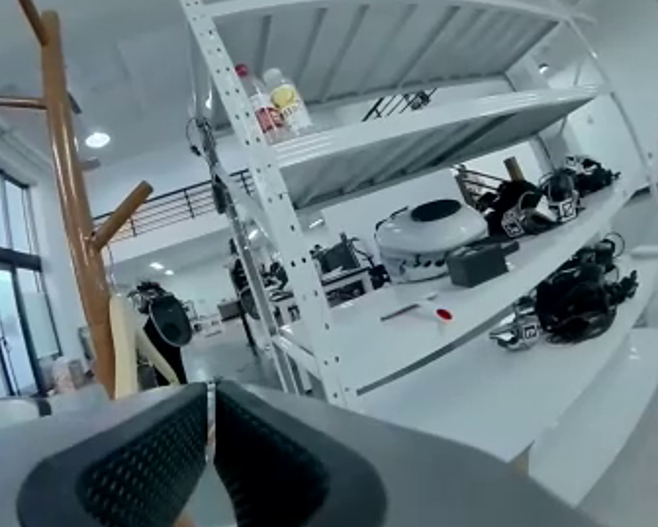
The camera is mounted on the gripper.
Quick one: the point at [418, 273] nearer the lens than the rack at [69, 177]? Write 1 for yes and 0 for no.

0

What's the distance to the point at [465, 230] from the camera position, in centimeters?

98.0 cm

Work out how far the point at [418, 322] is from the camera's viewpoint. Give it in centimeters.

65.8 cm

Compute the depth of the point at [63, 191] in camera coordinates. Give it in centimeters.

21.8 cm

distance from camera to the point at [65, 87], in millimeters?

232 mm

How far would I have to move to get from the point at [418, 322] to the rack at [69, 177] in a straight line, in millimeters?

668 mm

